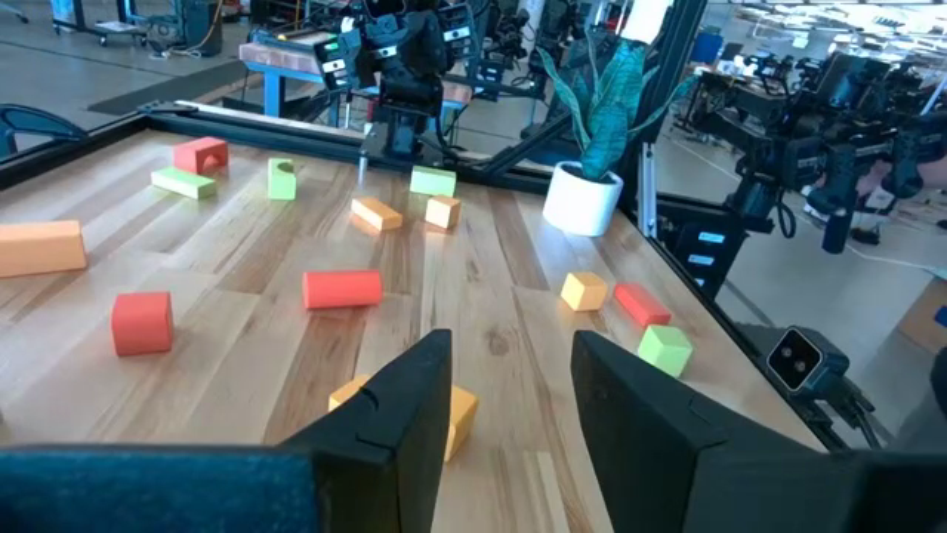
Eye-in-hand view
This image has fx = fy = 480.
**Question:** To pan the camera from the red bar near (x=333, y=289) toward the orange block near (x=40, y=246), which way should it not turn, right or left?
**Answer:** right

**Question:** If the red bar rolls and bumps the orange block near (x=40, y=246), does the orange block near (x=40, y=246) get pushed left or right as the camera sees it?
**Answer:** left

**Question:** If the camera image were accidentally flipped horizontally twice, which side of the gripper would the yellow-green block near (x=666, y=348) be on, right or left?
**Answer:** right

